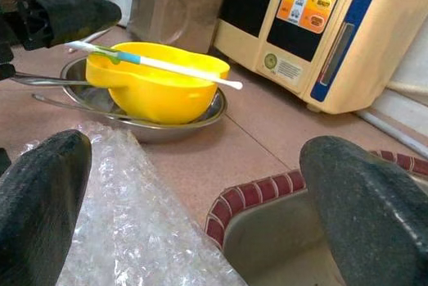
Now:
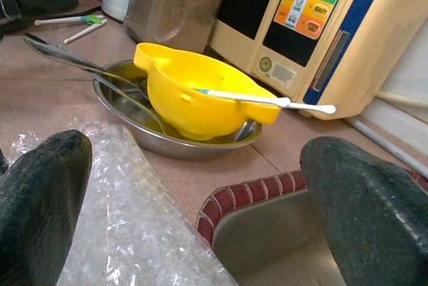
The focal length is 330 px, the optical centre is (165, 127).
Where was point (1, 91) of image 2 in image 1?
[9, 102]
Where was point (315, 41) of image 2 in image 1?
[319, 35]
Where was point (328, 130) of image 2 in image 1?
[338, 125]
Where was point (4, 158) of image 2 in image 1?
hidden
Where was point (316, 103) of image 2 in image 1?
[324, 98]
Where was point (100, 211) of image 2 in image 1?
[106, 215]
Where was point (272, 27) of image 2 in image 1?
[276, 23]
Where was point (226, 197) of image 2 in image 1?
[235, 197]
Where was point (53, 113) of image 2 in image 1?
[60, 121]
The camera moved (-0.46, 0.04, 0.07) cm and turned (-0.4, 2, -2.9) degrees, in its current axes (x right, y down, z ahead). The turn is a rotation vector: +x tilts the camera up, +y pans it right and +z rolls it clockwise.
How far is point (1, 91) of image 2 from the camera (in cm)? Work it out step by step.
In image 1: (9, 102)
Lens distortion: small
Without the rotation = (9, 102) rotated by (0.4, -2, 2.9) degrees = (-4, 91)
Disparity in x = -4 - 1 = -5 px, too small to triangulate
Depth by eye ≈ 29.6 cm
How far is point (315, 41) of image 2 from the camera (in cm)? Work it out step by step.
In image 1: (319, 35)
Lens distortion: small
Without the rotation = (319, 35) rotated by (0.4, -2, 2.9) degrees = (310, 41)
Disparity in x = 310 - 315 = -5 px, too small to triangulate
Depth by eye ≈ 36.7 cm
